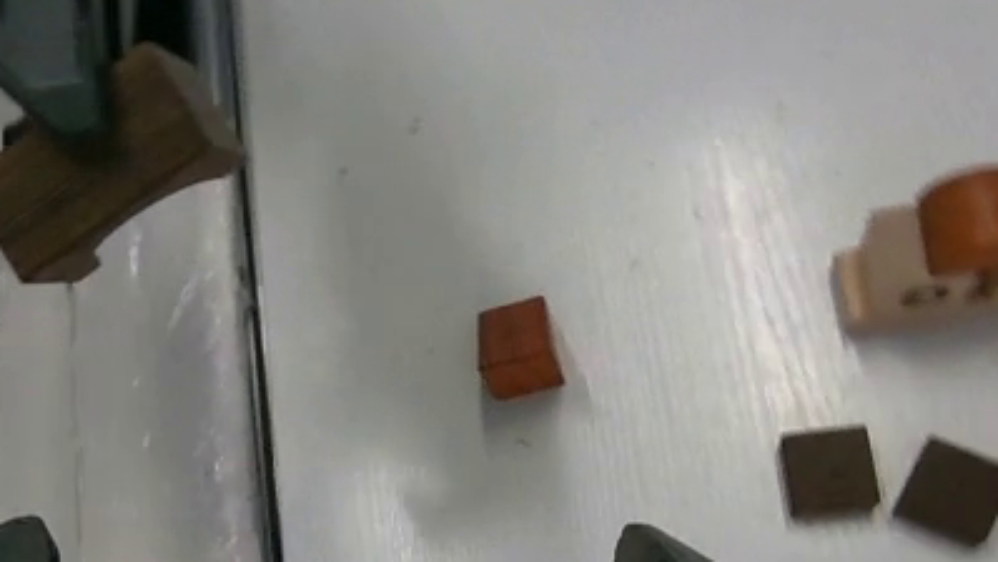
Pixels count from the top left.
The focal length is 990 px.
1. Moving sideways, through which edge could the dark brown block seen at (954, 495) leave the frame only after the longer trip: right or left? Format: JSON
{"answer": "left"}
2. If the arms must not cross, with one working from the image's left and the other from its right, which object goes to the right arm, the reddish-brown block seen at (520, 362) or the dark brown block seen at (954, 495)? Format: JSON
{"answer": "the dark brown block"}
